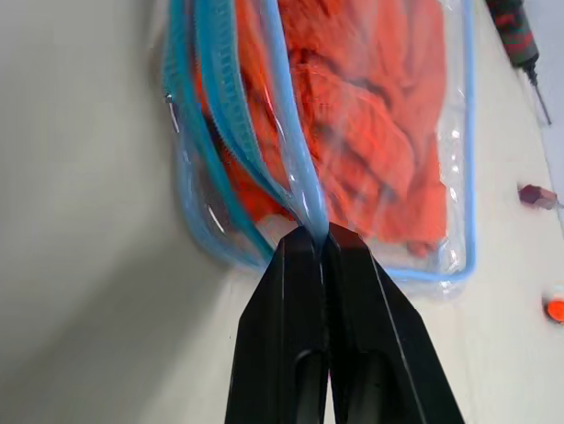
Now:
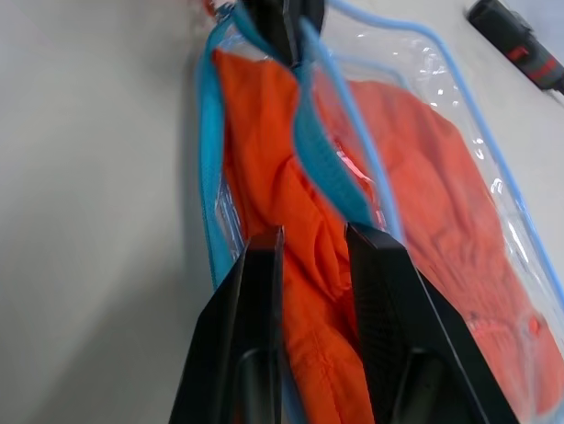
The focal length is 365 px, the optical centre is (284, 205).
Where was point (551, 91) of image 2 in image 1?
[519, 71]
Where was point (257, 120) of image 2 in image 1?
out of view
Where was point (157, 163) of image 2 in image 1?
out of view
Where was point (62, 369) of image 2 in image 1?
out of view
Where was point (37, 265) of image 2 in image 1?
out of view
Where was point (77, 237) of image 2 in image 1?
out of view
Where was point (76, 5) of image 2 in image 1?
out of view
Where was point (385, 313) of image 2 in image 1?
on the gripper
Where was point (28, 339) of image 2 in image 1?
out of view
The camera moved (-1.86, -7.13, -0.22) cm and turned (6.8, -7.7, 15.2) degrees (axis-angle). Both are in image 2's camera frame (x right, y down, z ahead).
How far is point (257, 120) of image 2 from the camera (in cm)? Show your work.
Match in image 1: out of view, so can't triangulate
Depth by eye ≈ 15.8 cm
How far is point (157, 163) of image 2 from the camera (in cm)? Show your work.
Match in image 1: out of view, so can't triangulate
Depth by eye ≈ 15.0 cm
